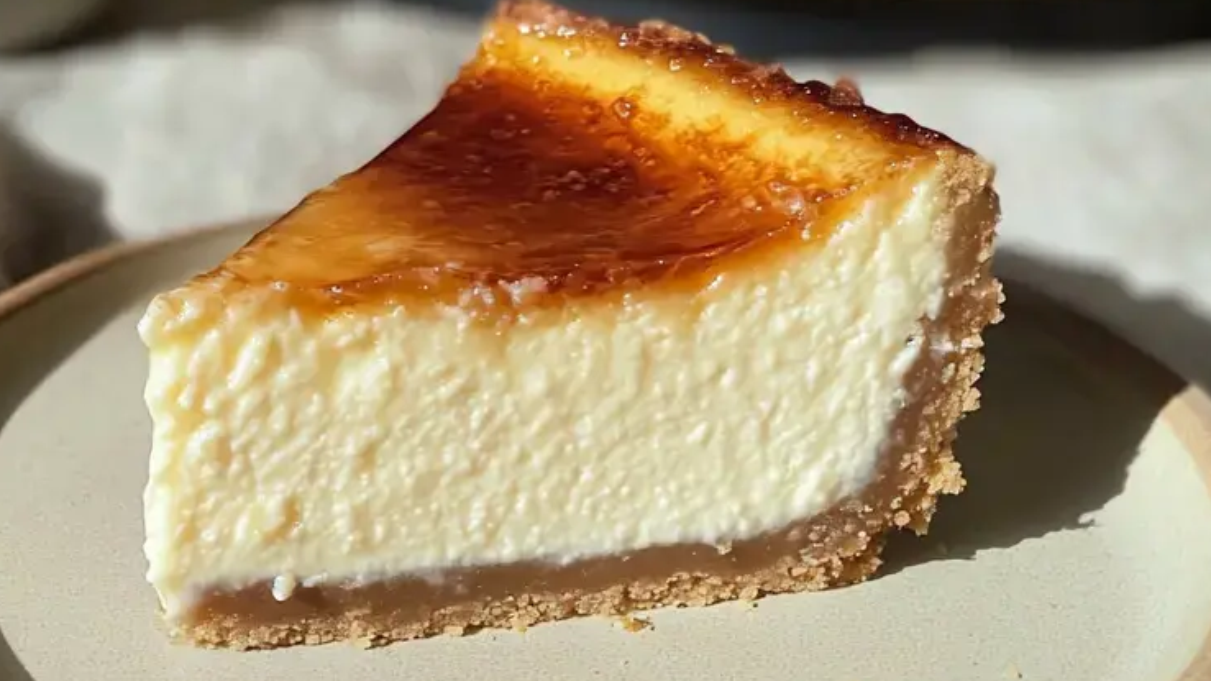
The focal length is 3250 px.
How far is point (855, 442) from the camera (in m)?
0.47
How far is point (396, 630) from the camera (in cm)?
46.3
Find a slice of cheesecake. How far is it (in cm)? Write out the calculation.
Location: (571, 353)
Edge pixels: (148, 488), (995, 212)
Span in the image = sqrt((995 - 148)^2 + (488 - 212)^2) = 891 px
Physical span ≈ 12.8 cm
Depth = focal length * physical span / span in the image = 3250 * 12.8 / 891 = 46.7 cm
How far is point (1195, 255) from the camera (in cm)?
60.0
